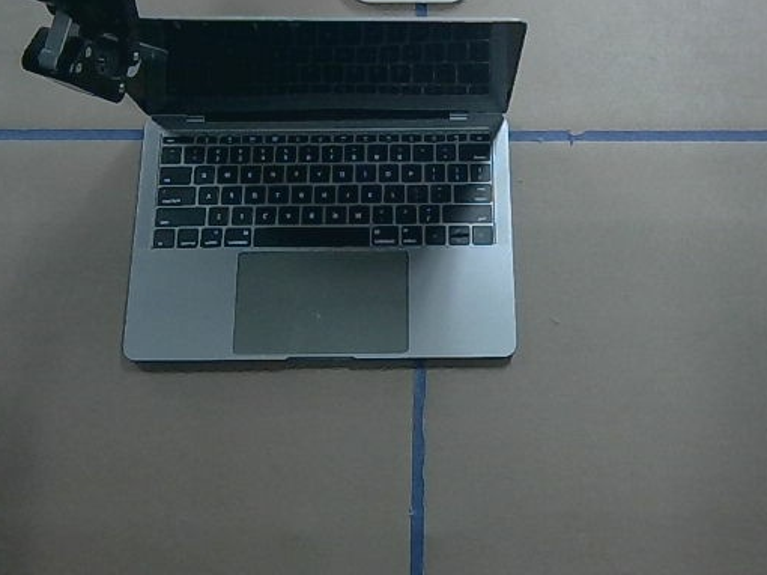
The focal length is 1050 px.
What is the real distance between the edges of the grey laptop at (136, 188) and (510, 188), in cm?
31.0
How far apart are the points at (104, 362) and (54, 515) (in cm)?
12.0
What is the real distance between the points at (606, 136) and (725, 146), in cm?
10.1
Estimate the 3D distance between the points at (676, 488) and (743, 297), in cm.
16.9
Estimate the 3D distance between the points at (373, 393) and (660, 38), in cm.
40.6
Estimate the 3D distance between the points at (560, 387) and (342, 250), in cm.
20.6
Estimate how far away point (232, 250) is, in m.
0.85
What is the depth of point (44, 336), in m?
0.83
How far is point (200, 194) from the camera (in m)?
0.86
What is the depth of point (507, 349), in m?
0.83
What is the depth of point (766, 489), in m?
0.80
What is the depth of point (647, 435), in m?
0.81
